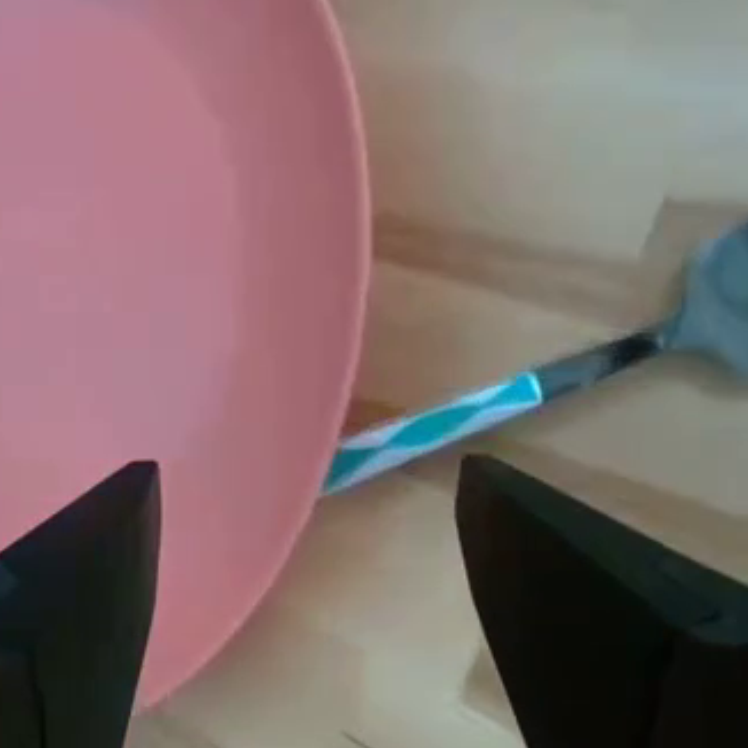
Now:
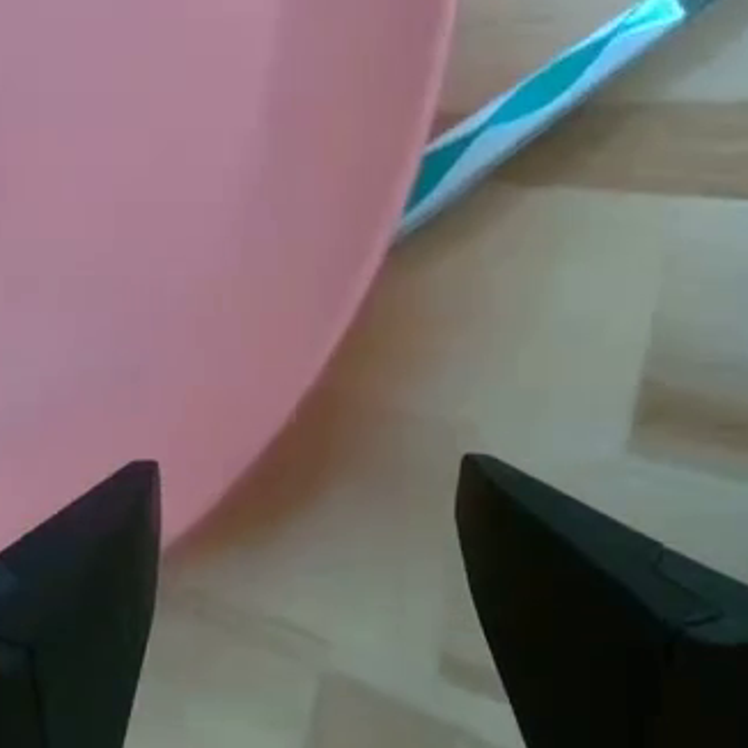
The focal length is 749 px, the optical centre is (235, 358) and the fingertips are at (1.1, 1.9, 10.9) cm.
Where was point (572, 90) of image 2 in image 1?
[447, 439]
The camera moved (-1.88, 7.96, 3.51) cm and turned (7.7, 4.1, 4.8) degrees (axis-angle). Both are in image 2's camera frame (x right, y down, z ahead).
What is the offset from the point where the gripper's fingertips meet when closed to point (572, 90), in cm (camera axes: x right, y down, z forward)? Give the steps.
Match in image 1: (447, 439)
Lens distortion: small
With the camera's turn undone = (447, 439) rotated by (-7.7, -4.1, -4.8) degrees = (404, 524)
Parallax in y = 524 - 90 = 434 px
Pixels from centre = 524 - 358 = 166 px
Depth = (focal length · move down - pixels from centre · move ahead) / parallax = (749 · 7.96 - 166 · 3.51) / 434 = (5962.04 - 582.66) / 434 = 5379.38 / 434 = 12.4 cm
Right of the camera = (x - centre x) · depth / focal length = (572 - 235) · 12.4 / 749 = 5.6 cm
Down from the camera = (y - centre y) · depth / focal length = (90 - 358) · 12.4 / 749 = -4.4 cm
Offset = (right, down, depth) - fingertips = (5.6, -4.4, 12.4) - (1.1, 1.9, 10.9) = (4.5, -6.3, 1.5) cm
Between the fingers? no
